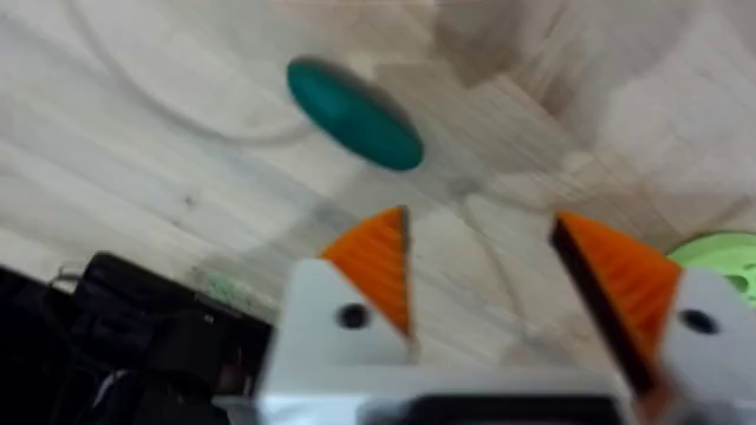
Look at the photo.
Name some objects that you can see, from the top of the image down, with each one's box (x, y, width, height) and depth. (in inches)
teal oval object: [287, 60, 137, 111], 8.7 in
light green plastic object: [669, 233, 87, 75], 11.7 in

